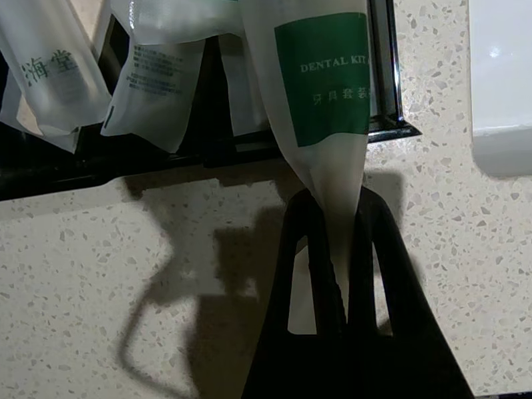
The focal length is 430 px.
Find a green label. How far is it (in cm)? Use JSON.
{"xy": [322, 42], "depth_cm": 10.1}
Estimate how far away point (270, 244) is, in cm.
23.3
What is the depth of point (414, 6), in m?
0.202
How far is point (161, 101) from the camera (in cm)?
18.5
